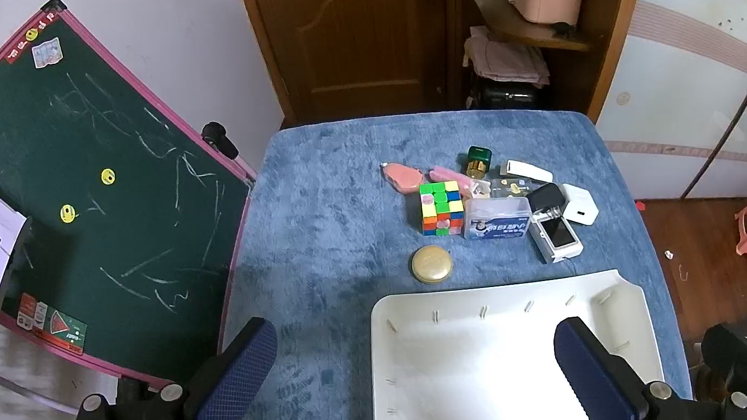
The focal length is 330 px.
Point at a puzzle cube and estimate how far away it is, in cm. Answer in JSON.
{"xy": [442, 208], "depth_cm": 43.3}
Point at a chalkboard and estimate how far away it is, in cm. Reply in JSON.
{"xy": [139, 267], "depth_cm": 40.8}
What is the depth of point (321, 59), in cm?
134.2
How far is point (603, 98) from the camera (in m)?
0.799
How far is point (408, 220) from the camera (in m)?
0.488
